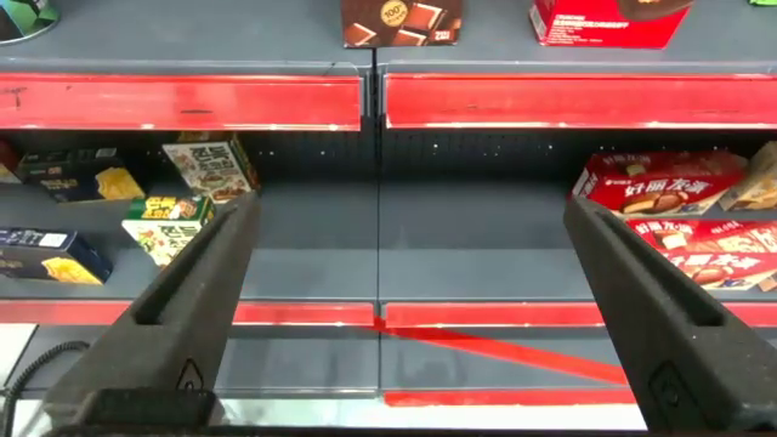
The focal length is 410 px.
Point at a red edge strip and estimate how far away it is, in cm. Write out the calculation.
Position in the image: (46, 101)
Edge pixels: (180, 76), (180, 128)
Size in pixels = 128 - 76 = 52 px
Real size: about 3.9 cm
Depth = focal length * real size / size in pixels = 410 * 3.9 / 52 = 30.8 cm
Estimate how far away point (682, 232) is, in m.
0.720
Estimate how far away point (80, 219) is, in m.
0.726
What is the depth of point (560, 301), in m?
0.654
